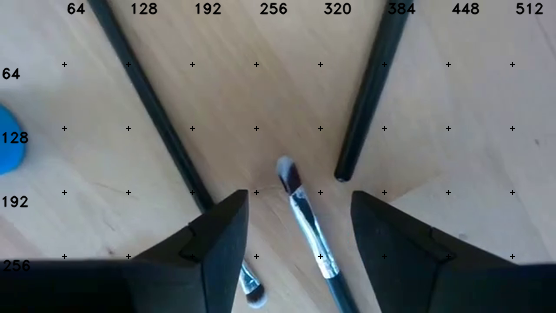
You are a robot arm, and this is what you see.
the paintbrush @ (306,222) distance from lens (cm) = 11.6
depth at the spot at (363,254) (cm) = 9.5
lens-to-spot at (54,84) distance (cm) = 10.8
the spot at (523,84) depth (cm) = 9.6
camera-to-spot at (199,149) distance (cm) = 11.2
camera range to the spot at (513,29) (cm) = 9.2
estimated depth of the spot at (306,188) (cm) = 11.3
